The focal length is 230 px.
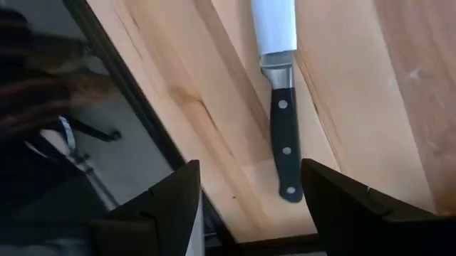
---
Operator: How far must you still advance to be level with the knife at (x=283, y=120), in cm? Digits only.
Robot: 6.5
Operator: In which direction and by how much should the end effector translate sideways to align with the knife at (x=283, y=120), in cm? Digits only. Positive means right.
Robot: 2.6
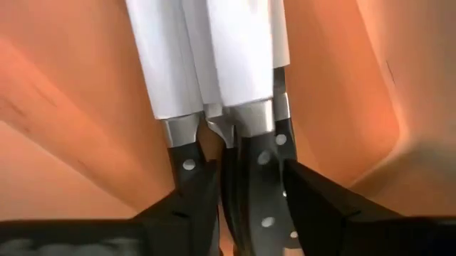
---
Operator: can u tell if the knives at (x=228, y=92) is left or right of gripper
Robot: left
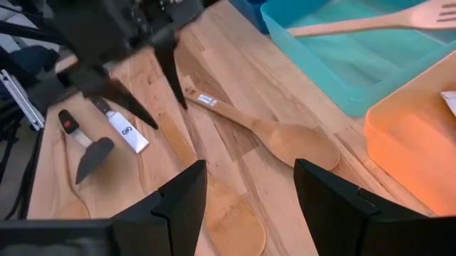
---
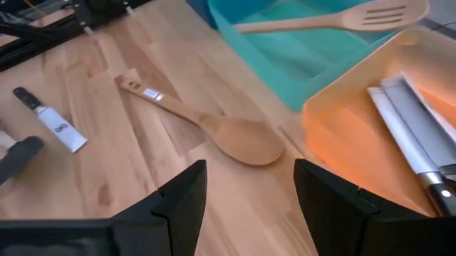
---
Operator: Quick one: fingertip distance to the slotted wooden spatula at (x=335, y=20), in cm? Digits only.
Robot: 28.2
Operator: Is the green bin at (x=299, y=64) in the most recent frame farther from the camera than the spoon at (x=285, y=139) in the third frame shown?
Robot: yes
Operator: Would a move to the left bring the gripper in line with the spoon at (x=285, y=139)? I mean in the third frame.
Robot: no
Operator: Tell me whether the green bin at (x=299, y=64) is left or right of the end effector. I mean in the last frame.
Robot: right
